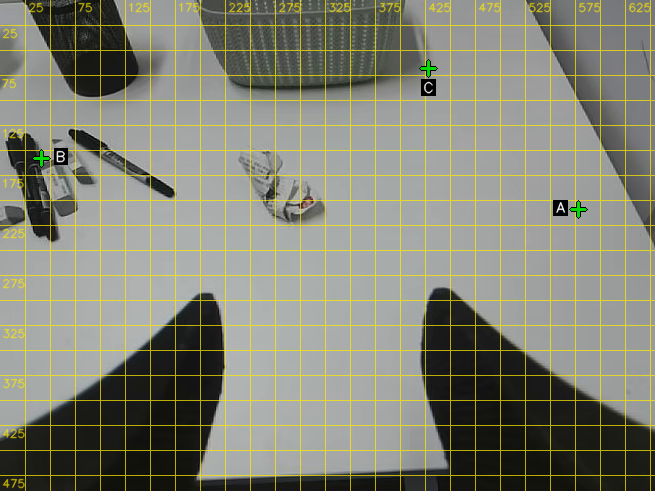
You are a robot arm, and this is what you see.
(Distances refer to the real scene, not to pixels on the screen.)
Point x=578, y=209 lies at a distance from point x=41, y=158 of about 18.9 inches.
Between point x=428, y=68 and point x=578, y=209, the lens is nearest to point x=578, y=209.
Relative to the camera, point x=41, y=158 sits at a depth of 18.6 inches.
